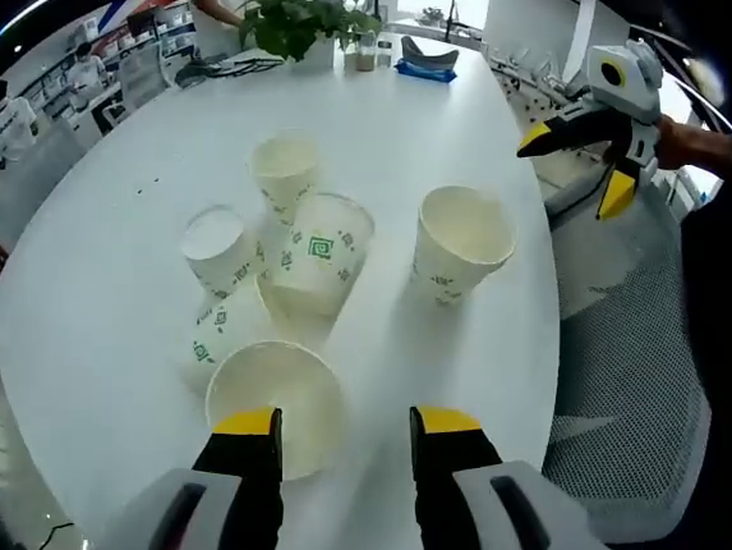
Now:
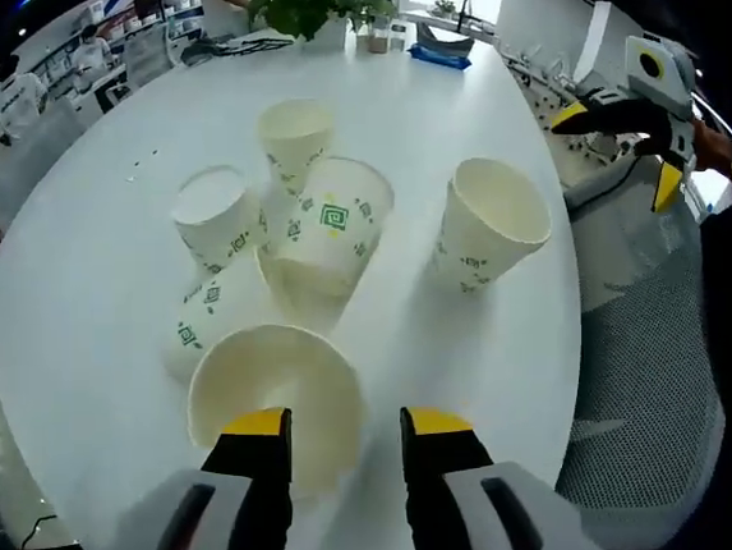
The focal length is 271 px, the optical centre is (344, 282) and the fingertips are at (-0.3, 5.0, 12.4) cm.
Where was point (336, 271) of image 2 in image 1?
[324, 295]
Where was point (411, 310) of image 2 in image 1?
[394, 323]
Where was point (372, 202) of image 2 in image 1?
[353, 233]
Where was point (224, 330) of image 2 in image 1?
[232, 347]
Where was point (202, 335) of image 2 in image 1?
[214, 352]
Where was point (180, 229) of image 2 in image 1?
[190, 262]
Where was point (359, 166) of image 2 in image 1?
[342, 202]
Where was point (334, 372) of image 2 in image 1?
[324, 381]
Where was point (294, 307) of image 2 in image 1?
[290, 325]
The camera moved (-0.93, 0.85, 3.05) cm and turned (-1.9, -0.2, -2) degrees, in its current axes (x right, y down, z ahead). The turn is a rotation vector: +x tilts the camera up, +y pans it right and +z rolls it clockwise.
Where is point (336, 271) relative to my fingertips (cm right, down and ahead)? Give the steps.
Match in image 1: (324, 295)
Lens distortion: small
With the camera's turn undone = (324, 295) rotated by (1.9, 0.2, 2) degrees = (325, 285)
Shift in y = 285 - 271 = 14 px
Pixels from centre = 285 - 282 = 3 px
Depth = (focal length * move down - pixels from centre * move ahead) / shift = (271 * 0.85 - 3 * 3.05) / 14 = (230.35 - 9.15) / 14 = 221.2 / 14 = 15.8 cm
Right of the camera = (x - centre x) * depth / focal length = (336 - 344) * 15.8 / 271 = -0.5 cm
Down from the camera = (y - centre y) * depth / focal length = (271 - 282) * 15.8 / 271 = -0.6 cm
Offset = (right, down, depth) - fingertips = (-0.5, -0.6, 15.8) - (-0.3, 5.0, 12.4) = (-0.2, -5.6, 3.4) cm
Would the fingertips close on that exact spot? no
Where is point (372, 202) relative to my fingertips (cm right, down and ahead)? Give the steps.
Match in image 1: (353, 233)
Lens distortion: too large to triangulate
Estimated depth ~ 17.8 cm
Right of the camera ~ 1.9 cm
Down from the camera ~ -5.4 cm
Offset = (right, down, depth) - fingertips = (1.9, -5.4, 17.8) - (-0.3, 5.0, 12.4) = (2.2, -10.4, 5.4) cm
Would the fingertips close on that exact spot? no
